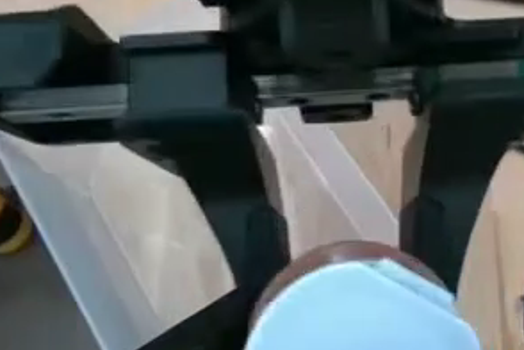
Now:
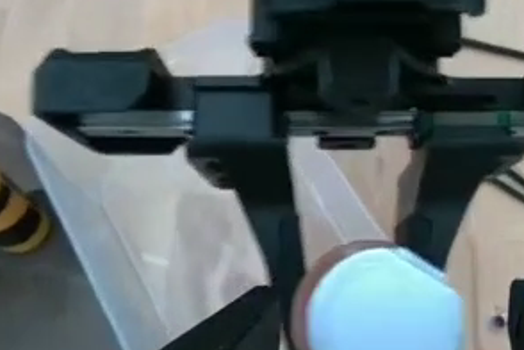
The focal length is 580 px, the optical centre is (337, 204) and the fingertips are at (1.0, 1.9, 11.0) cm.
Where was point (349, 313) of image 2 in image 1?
[310, 347]
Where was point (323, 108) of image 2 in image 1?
[298, 68]
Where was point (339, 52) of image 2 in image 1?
out of view
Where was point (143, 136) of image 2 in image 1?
[81, 119]
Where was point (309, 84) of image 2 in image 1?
[272, 37]
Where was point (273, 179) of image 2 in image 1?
[234, 164]
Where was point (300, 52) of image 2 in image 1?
out of view
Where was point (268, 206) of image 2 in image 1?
[229, 199]
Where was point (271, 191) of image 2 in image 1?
[233, 180]
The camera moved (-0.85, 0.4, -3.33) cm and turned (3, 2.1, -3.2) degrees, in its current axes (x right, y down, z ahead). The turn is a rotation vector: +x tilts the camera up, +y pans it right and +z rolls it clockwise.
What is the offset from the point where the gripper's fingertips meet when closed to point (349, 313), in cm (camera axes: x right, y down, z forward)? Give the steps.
In image 1: (310, 347)
Lens distortion: small
With the camera's turn undone = (310, 347) rotated by (-3, -2.1, 3.2) degrees = (279, 378)
Parallax in x = 279 - 349 = -70 px
Pixels from centre = 279 - 337 = -58 px
Depth = (focal length * move right - pixels from centre * move ahead) / parallax = (580 * (-0.85) - (-58) * (-3.33)) / (-70) = (-493 - 193.14) / (-70) = -686.14 / (-70) = 9.8 cm
Right of the camera = (x - centre x) * depth / focal length = (349 - 337) * 9.8 / 580 = 0.2 cm
Down from the camera = (y - centre y) * depth / focal length = (313 - 204) * 9.8 / 580 = 1.8 cm
From the fingertips = (right, down, depth) - fingertips = (0.2, 1.8, 9.8) - (1.0, 1.9, 11.0) = (-0.8, -0.1, -1.2) cm
Between the fingers? yes
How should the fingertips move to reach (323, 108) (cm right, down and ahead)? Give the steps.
In image 1: (298, 68)
Lens distortion: small
With the camera's turn undone = (298, 68) rotated by (-3, -2.1, 3.2) degrees = (284, 97)
Parallax in x = 284 - 323 = -39 px
Pixels from centre = 284 - 337 = -53 px
Depth = (focal length * move right - pixels from centre * move ahead) / parallax = (580 * (-0.85) - (-53) * (-3.33)) / (-39) = (-493 - 176.49) / (-39) = -669.49 / (-39) = 17.2 cm
Right of the camera = (x - centre x) * depth / focal length = (323 - 337) * 17.2 / 580 = -0.4 cm
Down from the camera = (y - centre y) * depth / focal length = (108 - 204) * 17.2 / 580 = -2.8 cm
From the fingertips = (right, down, depth) - fingertips = (-0.4, -2.8, 17.2) - (1.0, 1.9, 11.0) = (-1.4, -4.7, 6.2) cm
Between the fingers? no
